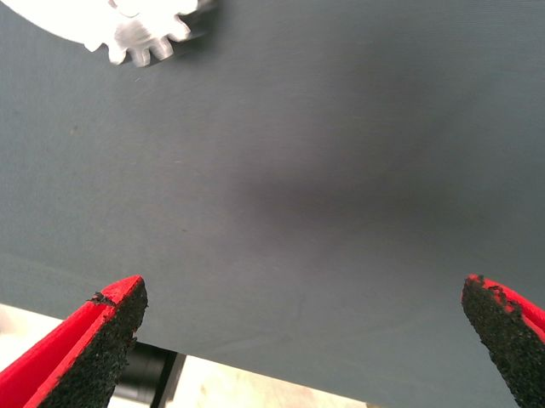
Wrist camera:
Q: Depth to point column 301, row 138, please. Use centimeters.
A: approx. 17.5 centimeters
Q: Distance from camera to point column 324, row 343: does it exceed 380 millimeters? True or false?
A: false
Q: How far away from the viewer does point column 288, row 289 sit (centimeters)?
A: approx. 23.4 centimeters
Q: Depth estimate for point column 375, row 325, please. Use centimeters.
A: approx. 24.6 centimeters
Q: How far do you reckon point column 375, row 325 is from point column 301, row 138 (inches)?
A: approx. 6.3 inches
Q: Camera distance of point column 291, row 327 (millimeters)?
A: approx. 254 millimeters
